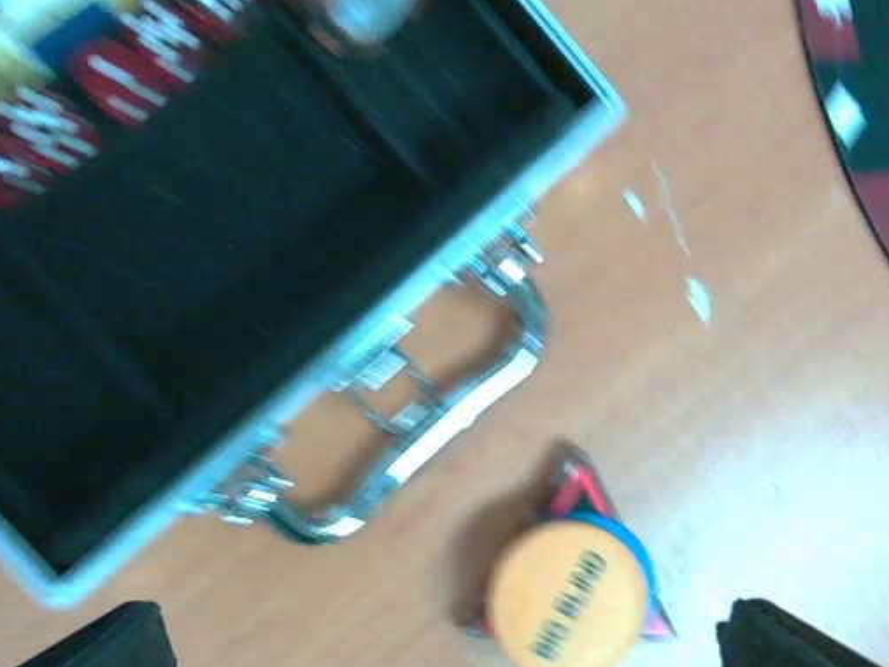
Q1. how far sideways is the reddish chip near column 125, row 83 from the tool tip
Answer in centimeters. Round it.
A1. left 9 centimeters

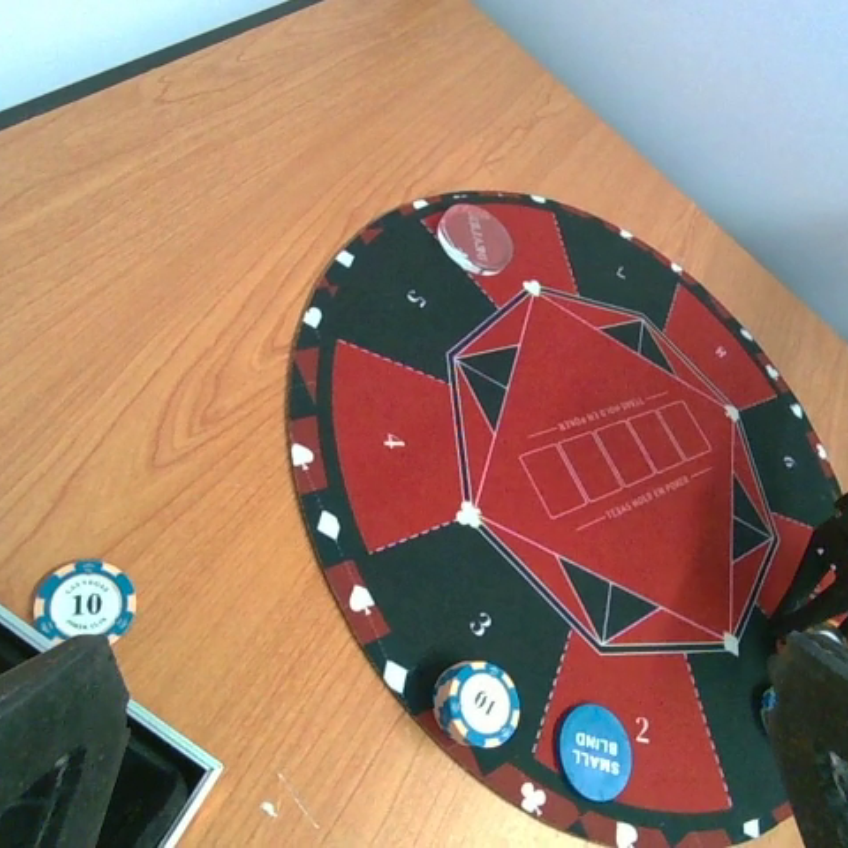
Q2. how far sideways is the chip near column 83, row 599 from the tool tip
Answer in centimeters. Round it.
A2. left 16 centimeters

